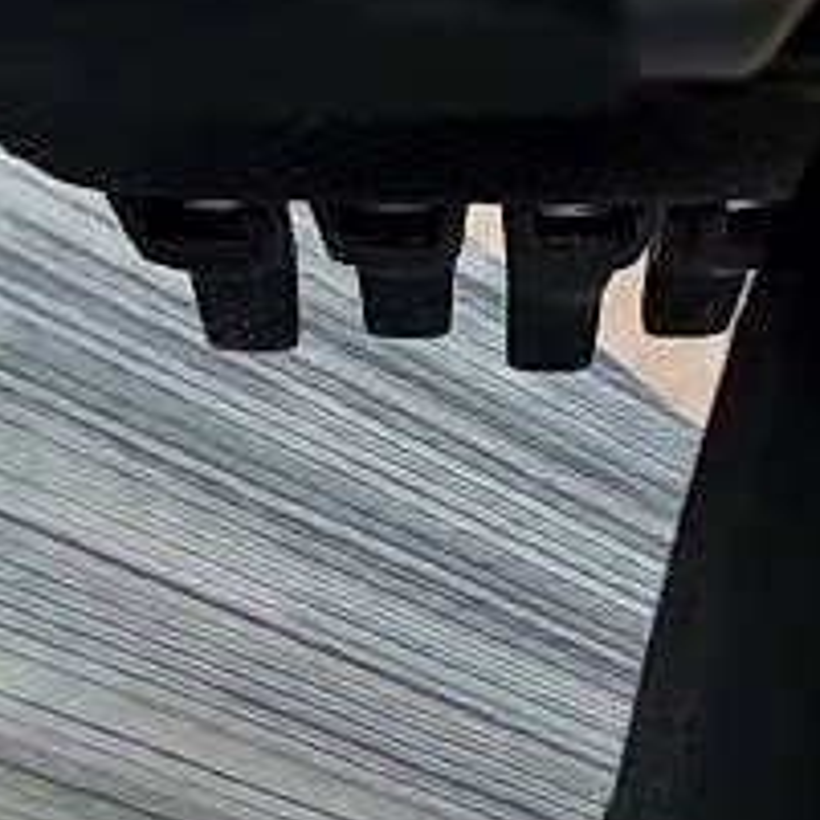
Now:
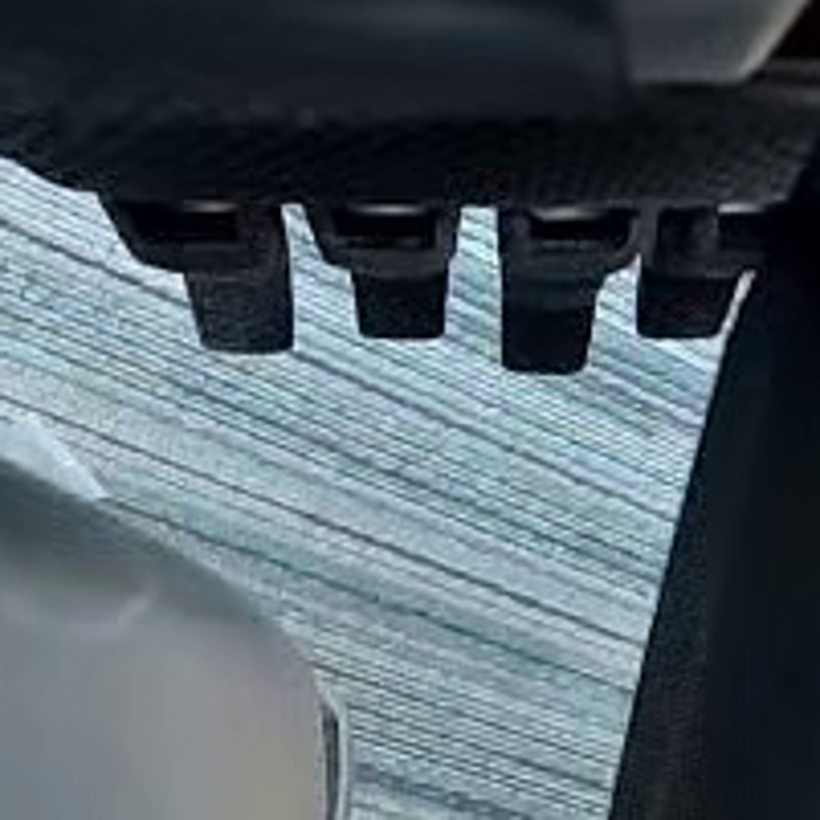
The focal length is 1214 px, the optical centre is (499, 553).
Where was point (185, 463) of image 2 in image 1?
[227, 760]
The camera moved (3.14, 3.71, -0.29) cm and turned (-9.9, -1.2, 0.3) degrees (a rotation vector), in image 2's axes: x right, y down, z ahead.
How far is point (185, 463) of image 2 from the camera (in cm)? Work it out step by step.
Match in image 1: (227, 760)
Lens distortion: small
With the camera's turn undone = (227, 760) rotated by (9.9, 1.2, -0.3) degrees = (258, 549)
Parallax in y = 549 - 463 = 86 px
Pixels from centre = 549 - 553 = -4 px
Depth = (focal length * move down - pixels from centre * move ahead) / parallax = (1214 * 3.71 - (-4) * (-0.29)) / 86 = (4503.94 - 1.16) / 86 = 4502.78 / 86 = 52.4 cm
